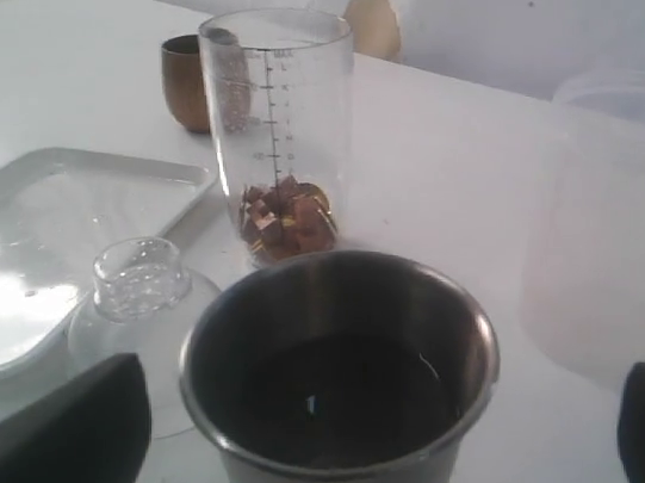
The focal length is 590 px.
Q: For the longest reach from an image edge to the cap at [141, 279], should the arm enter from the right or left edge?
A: right
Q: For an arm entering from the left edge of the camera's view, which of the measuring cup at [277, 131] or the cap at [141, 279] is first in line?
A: the cap
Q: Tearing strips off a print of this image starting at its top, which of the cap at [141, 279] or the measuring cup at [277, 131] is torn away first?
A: the measuring cup
